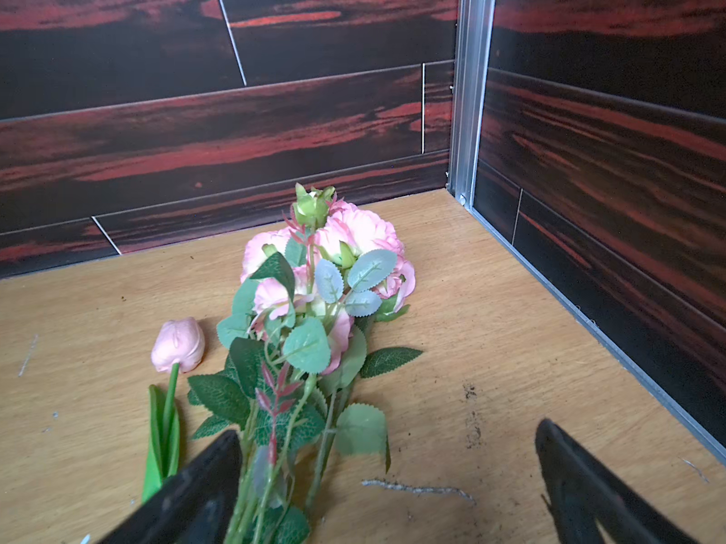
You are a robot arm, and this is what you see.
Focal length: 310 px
As far as I can tell, the tulip bud at (178,345) is 10.1 inches from the camera.
The distance between the camera and the pale pink flowers at (356,235) comes out to 8.6 inches.
From where the picture was taken, the surface at (684,493) is about 6.2 inches away.
The distance between the lens and the surface at (607,194) is 10.5 inches.
Relative to the camera, the surface at (341,216) sits at a depth of 9.1 inches.
In the real scene, the tulip bud at (178,345) and the pale pink flowers at (356,235) are separated by 6.6 inches, point to point.
